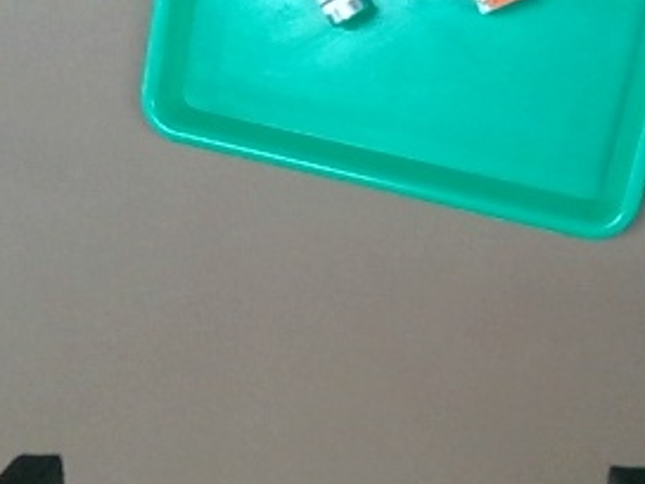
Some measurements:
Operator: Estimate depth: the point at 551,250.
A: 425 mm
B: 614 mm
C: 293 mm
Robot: B
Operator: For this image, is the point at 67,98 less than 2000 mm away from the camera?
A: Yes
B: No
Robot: A
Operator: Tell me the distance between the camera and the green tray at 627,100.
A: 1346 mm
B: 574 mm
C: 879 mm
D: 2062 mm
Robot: B
